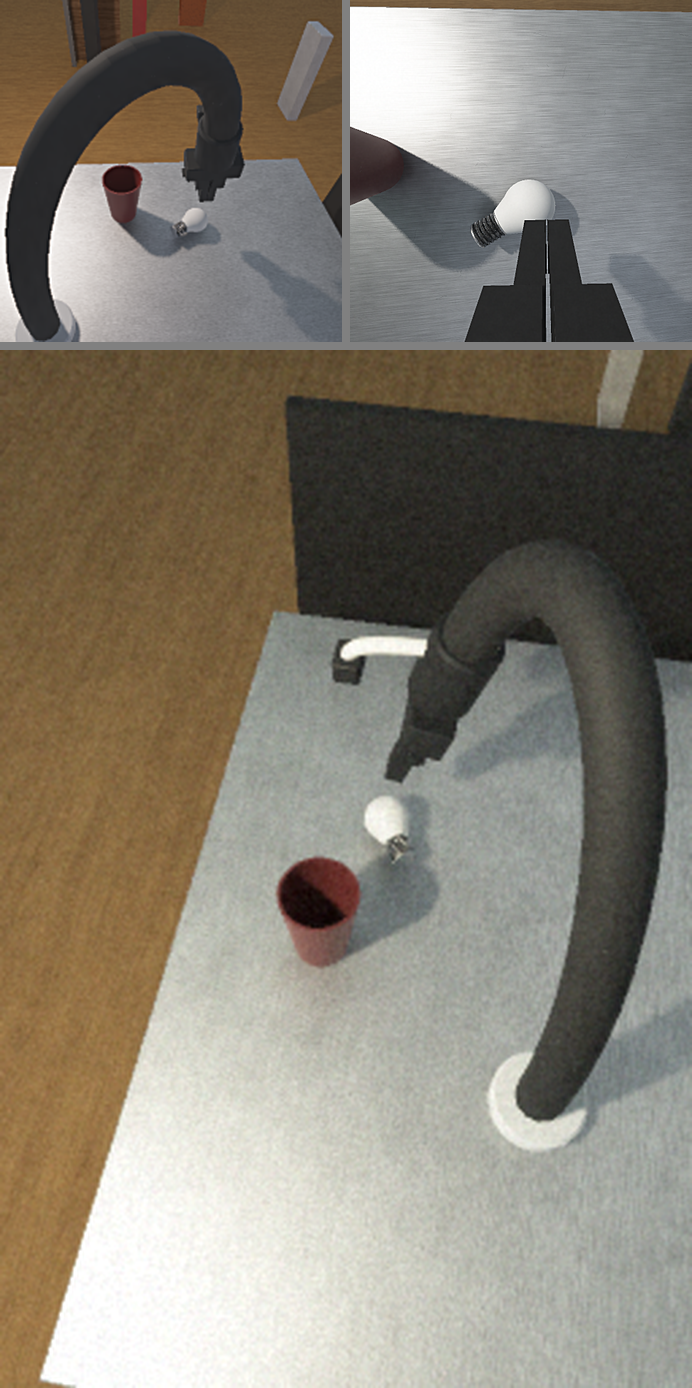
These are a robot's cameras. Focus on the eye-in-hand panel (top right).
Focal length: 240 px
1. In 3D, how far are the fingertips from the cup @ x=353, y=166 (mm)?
132
